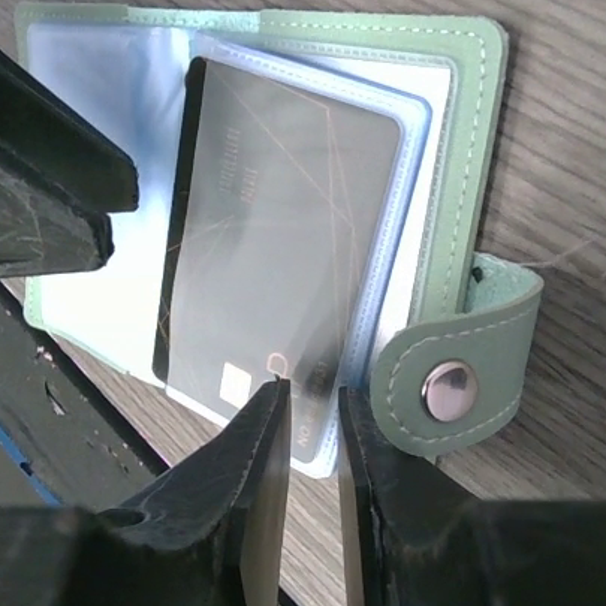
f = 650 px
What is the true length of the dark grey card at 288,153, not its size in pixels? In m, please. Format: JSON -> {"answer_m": 0.084}
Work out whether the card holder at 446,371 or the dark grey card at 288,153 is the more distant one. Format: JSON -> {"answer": "dark grey card"}
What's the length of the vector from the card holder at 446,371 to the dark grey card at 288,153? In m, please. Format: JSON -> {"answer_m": 0.063}
